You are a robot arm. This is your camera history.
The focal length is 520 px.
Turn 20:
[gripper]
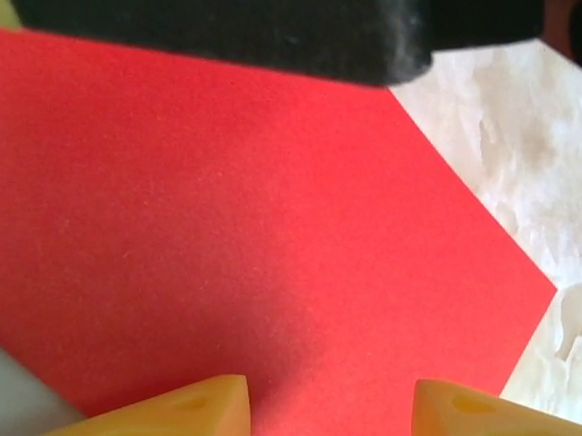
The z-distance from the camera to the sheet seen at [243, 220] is 11 centimetres.
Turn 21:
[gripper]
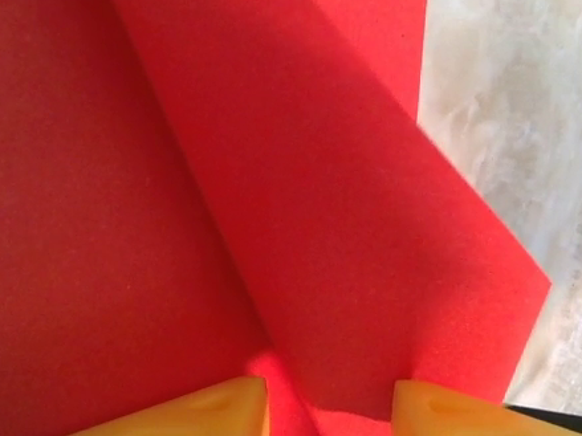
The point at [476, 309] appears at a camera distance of 10 centimetres.
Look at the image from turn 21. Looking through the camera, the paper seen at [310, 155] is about 8 centimetres away.
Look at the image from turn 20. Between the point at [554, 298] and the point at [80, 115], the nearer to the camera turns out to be the point at [80, 115].
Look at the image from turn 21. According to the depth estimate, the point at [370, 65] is 9 centimetres from the camera.
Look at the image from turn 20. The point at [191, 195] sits 10 centimetres from the camera.
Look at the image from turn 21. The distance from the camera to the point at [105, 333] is 7 centimetres.
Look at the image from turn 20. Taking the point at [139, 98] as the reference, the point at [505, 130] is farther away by 9 centimetres.
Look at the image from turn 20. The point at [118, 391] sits 9 centimetres from the camera.
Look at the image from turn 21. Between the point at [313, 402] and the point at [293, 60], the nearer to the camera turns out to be the point at [293, 60].
